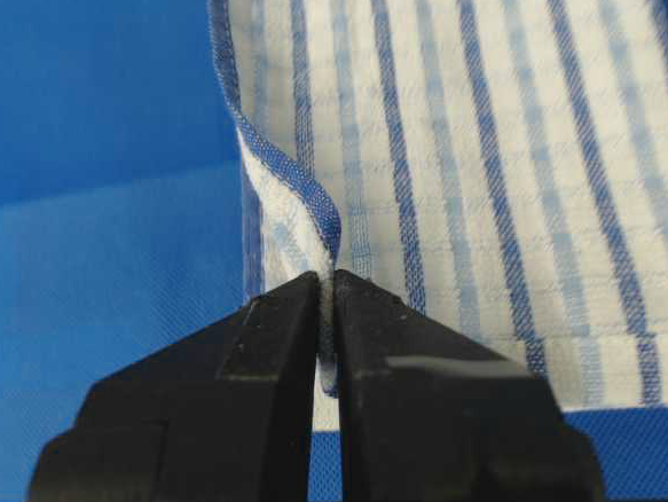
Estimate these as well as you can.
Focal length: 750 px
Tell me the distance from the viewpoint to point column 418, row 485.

7.8 cm.

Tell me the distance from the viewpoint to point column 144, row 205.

23.7 cm.

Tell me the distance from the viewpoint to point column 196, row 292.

22.4 cm.

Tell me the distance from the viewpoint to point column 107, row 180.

24.3 cm.

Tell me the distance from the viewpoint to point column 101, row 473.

7.7 cm.

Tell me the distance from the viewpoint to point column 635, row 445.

18.8 cm.

